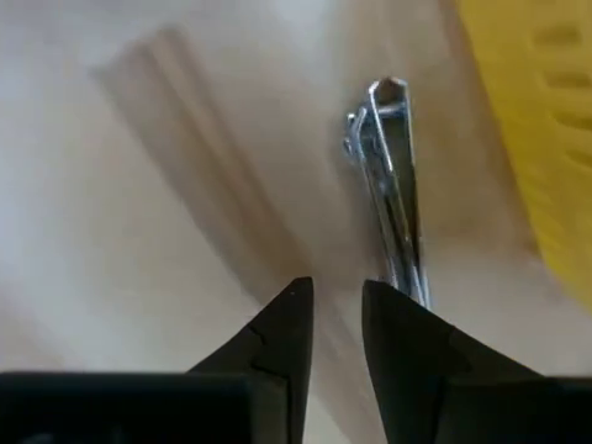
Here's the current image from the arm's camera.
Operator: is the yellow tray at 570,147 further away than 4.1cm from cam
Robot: yep
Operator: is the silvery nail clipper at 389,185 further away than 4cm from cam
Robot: yep
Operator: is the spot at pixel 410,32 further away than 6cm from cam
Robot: yep
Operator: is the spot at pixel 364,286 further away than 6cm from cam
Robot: yep
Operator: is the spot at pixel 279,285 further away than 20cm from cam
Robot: nope
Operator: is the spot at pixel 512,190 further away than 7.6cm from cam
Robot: yep
